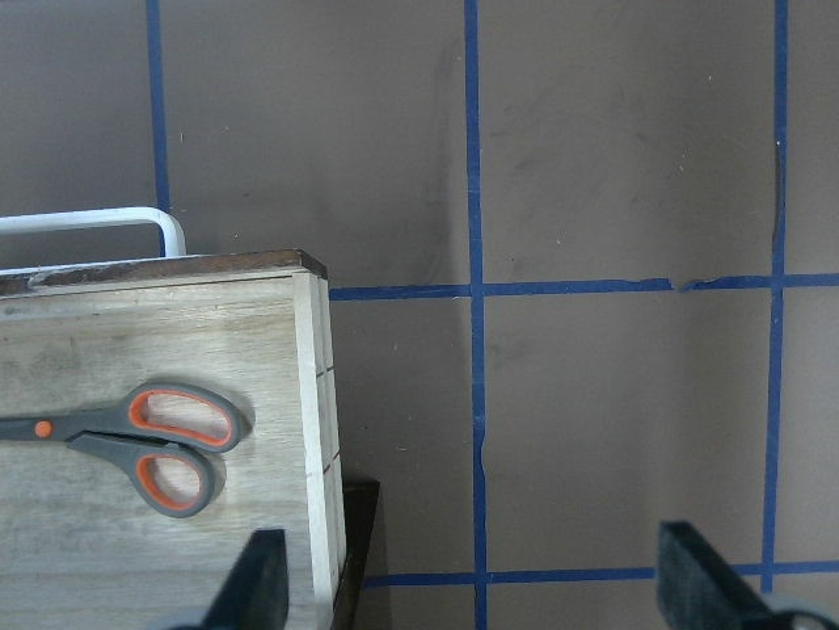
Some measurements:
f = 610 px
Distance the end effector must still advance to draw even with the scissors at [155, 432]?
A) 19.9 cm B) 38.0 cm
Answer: A
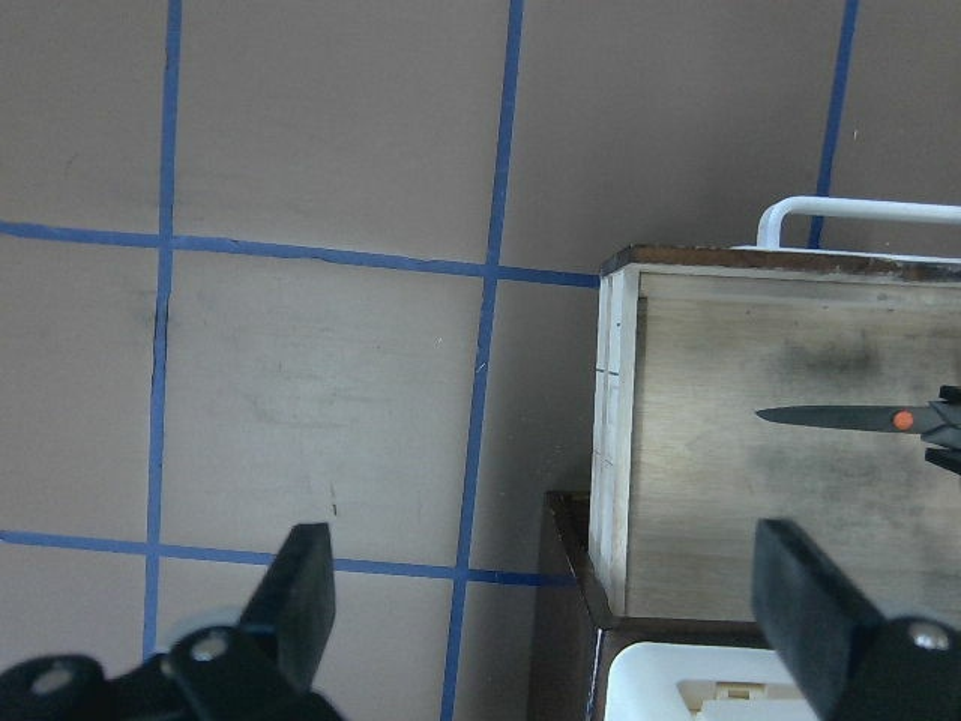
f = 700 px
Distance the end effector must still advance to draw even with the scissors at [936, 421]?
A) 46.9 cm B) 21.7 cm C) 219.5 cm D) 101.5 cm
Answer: B
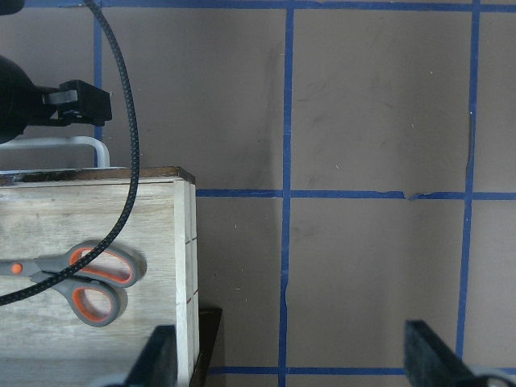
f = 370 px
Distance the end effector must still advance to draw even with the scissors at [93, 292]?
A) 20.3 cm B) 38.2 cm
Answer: A
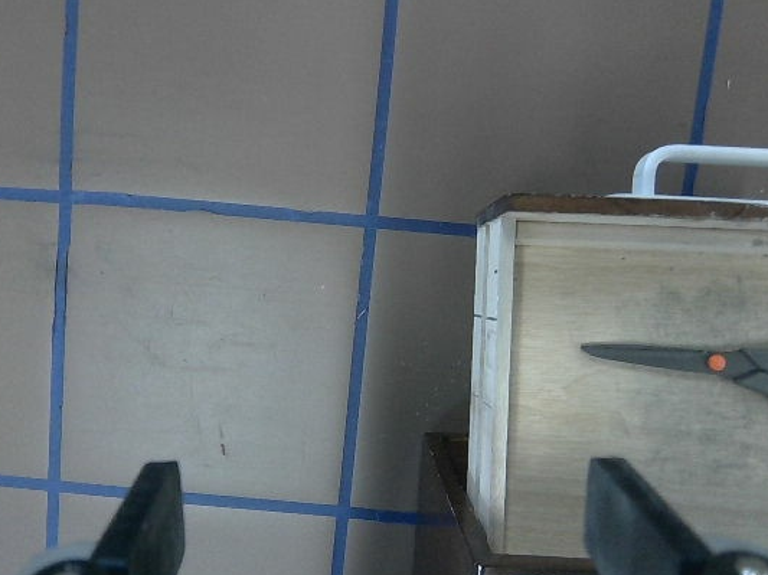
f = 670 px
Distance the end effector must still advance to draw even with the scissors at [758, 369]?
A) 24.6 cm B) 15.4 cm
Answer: A
